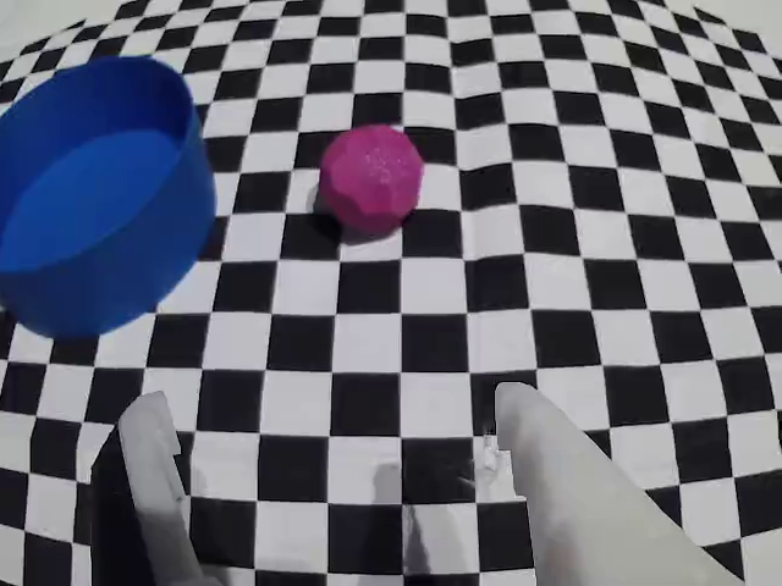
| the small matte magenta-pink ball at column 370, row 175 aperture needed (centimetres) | 3.2 |
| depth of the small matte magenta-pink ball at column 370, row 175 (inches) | 7.7 |
